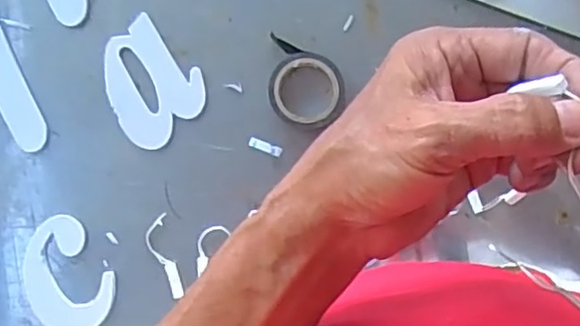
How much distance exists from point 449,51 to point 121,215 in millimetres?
324

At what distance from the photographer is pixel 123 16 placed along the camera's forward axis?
502 millimetres

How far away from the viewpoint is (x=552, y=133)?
231mm

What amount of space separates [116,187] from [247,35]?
155 millimetres

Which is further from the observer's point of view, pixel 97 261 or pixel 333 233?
pixel 97 261

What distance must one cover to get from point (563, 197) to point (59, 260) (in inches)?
15.29

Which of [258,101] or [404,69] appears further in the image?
[258,101]

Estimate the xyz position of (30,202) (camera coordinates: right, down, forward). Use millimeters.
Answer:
(-199, 30, 508)

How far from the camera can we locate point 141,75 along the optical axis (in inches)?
19.74

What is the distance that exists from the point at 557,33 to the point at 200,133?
28.6cm

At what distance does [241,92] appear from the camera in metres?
0.500

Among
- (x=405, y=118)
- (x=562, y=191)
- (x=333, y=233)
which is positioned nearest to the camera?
(x=405, y=118)

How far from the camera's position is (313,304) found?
282mm

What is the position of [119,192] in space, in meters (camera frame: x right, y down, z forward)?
(-0.131, 0.022, 0.505)

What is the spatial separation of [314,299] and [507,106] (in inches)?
4.59

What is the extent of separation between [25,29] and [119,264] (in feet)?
0.638

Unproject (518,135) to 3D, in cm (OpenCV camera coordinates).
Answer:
(8.3, -1.0, 22.9)

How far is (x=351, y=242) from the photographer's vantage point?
0.272m

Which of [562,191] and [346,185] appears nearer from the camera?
[346,185]

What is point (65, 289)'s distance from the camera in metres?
0.503

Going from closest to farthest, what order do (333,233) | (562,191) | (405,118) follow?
(405,118) < (333,233) < (562,191)

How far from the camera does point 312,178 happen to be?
0.260m

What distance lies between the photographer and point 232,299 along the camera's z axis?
10.72 inches
